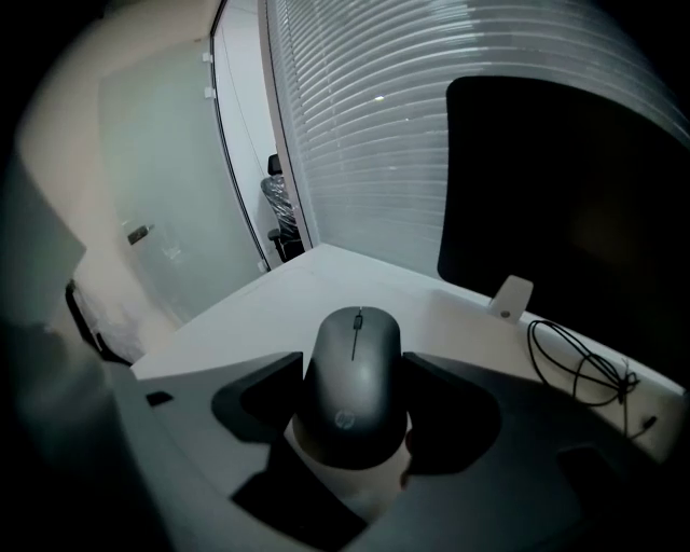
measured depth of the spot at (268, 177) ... 111.1 centimeters.
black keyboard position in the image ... Black keyboard not found.
